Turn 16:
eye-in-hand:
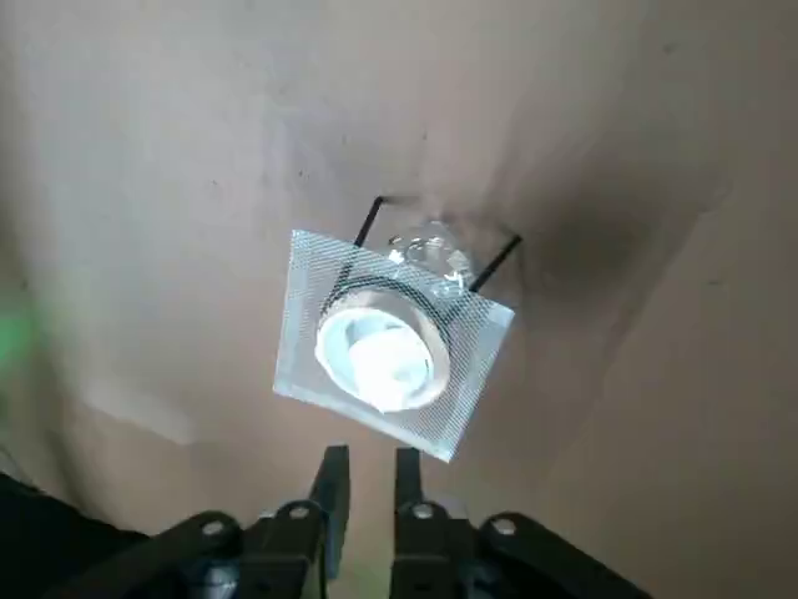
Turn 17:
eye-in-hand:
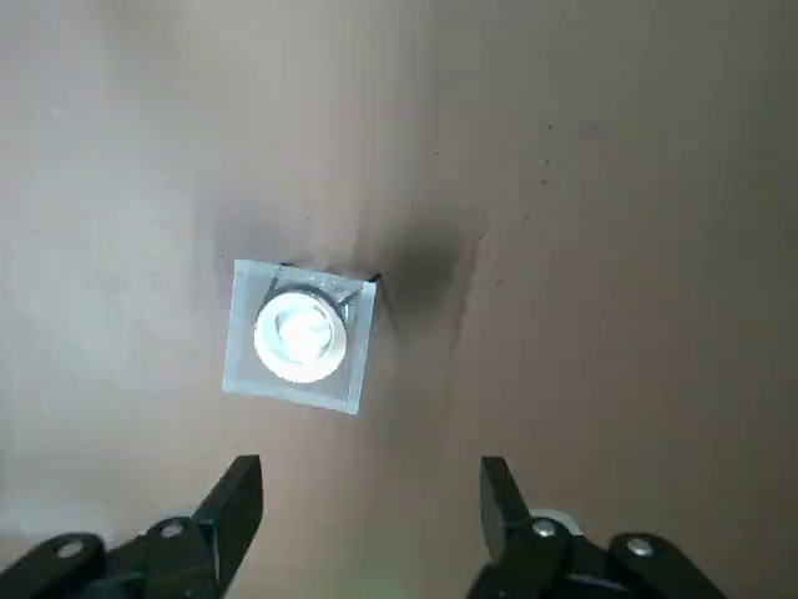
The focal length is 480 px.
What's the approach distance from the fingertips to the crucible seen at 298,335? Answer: 10.7 inches
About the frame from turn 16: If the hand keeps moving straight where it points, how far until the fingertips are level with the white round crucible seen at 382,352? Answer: 5.0 inches
